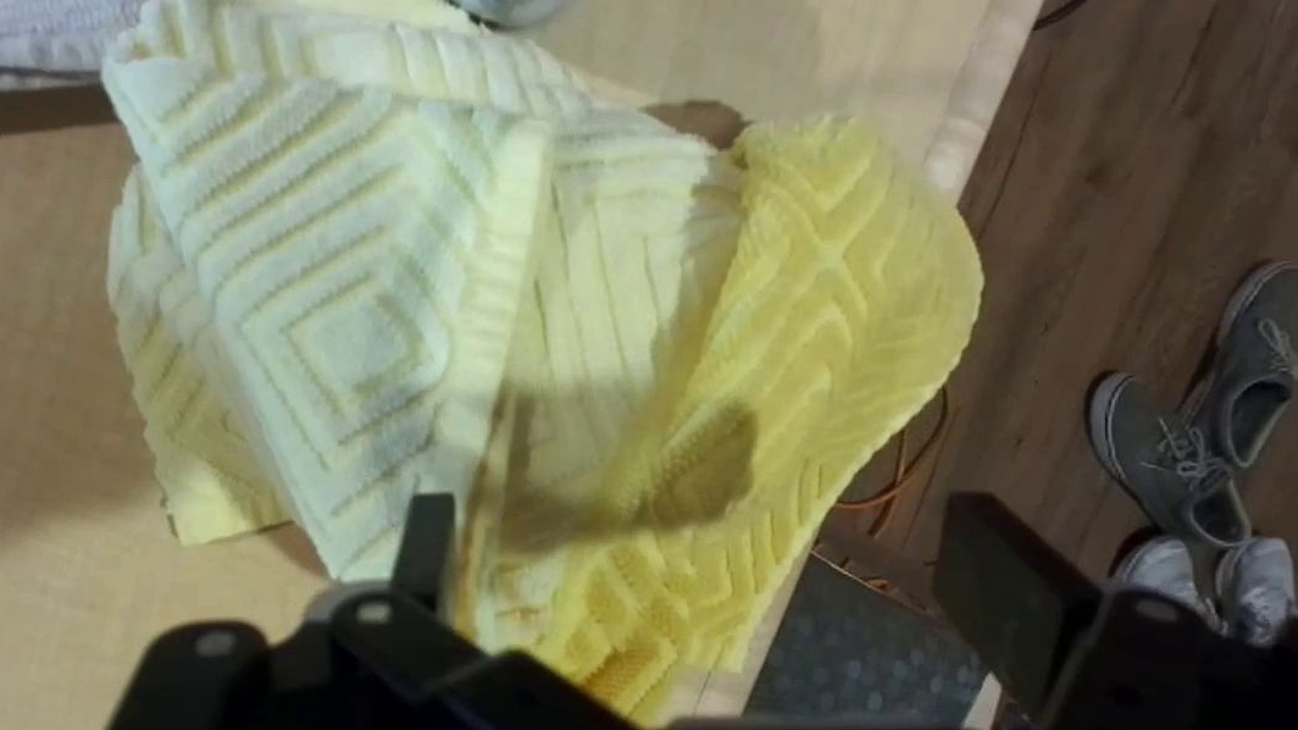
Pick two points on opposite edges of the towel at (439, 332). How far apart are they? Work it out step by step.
Actual size ≈ 22.7 cm
Edges: (112, 238), (869, 456)
Size in the image = √((869 − 112)² + (456 − 238)²) = 788 px
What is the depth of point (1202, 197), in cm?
122.1
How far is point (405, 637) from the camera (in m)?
0.111
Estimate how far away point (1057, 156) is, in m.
1.164
